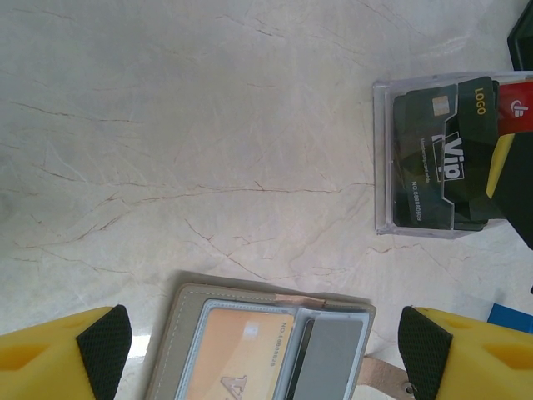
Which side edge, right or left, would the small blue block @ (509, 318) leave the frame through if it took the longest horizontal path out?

left

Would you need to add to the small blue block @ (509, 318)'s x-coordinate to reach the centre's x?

no

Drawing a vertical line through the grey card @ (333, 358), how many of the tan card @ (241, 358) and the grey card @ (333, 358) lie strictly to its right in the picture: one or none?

none

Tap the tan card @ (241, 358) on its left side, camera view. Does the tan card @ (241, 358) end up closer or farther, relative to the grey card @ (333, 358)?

closer

